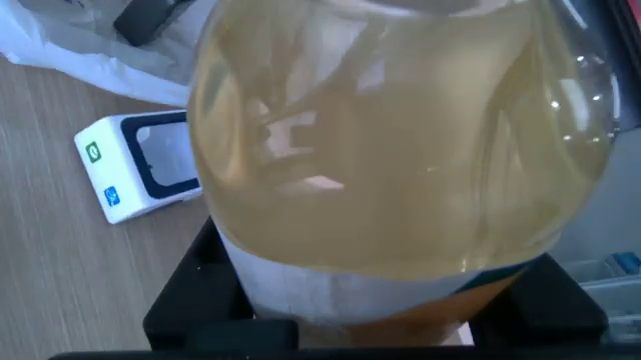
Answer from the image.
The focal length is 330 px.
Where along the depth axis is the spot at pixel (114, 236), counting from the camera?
Along the camera's viewing axis, the spot at pixel (114, 236) is 313 mm out.
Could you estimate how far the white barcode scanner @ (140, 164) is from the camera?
The white barcode scanner @ (140, 164) has a depth from the camera of 325 mm.
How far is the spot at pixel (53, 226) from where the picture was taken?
The camera sees the spot at pixel (53, 226) at a depth of 274 mm.
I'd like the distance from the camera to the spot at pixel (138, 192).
From the viewpoint of this photo, the spot at pixel (138, 192) is 315 mm away.
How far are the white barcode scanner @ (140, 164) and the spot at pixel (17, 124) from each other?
In the real scene, the white barcode scanner @ (140, 164) and the spot at pixel (17, 124) are separated by 100 mm, point to point.
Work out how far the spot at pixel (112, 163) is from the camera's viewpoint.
The spot at pixel (112, 163) appears at a camera distance of 312 mm.
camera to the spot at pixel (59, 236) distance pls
Along the camera's viewing axis, the spot at pixel (59, 236) is 276 mm out.
